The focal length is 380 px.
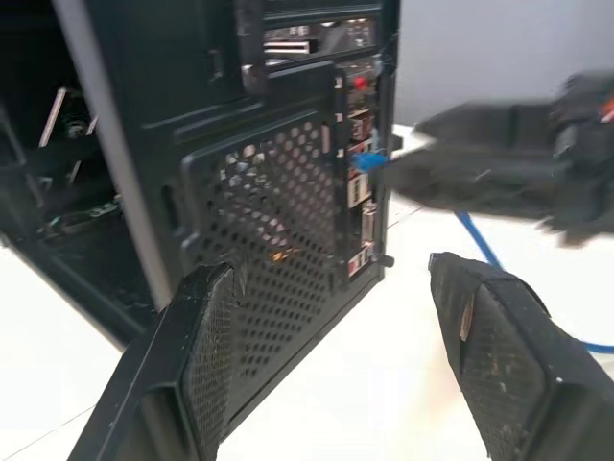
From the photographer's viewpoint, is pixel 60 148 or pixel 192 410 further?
pixel 60 148

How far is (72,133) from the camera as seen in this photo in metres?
0.420

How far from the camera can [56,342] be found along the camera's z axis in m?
0.289

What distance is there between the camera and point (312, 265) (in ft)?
0.780

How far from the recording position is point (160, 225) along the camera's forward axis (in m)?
0.147

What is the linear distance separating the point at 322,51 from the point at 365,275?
0.174m

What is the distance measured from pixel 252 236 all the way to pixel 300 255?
0.047m

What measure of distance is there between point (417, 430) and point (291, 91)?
196 millimetres

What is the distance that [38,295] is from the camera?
1.117 feet

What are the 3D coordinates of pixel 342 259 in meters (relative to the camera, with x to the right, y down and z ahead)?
(0.025, 0.019, 0.268)

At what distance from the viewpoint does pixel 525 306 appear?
68 mm

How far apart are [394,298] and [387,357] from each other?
0.208 ft

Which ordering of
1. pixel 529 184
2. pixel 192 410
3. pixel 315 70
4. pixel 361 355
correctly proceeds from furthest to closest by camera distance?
1. pixel 361 355
2. pixel 315 70
3. pixel 529 184
4. pixel 192 410

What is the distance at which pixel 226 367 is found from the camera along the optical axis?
3.32 inches

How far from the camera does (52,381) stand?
258 millimetres

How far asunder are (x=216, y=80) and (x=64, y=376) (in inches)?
9.37

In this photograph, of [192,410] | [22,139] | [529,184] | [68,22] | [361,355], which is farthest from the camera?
[22,139]

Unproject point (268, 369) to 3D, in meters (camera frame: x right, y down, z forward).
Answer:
(-0.024, 0.083, 0.230)

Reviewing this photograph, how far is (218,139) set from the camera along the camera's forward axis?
0.157 metres

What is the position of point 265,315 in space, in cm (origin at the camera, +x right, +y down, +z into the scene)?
(-2.4, 4.6, 21.3)

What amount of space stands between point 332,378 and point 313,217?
4.28 inches

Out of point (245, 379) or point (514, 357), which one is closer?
point (514, 357)

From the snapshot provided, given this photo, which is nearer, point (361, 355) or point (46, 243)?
point (361, 355)
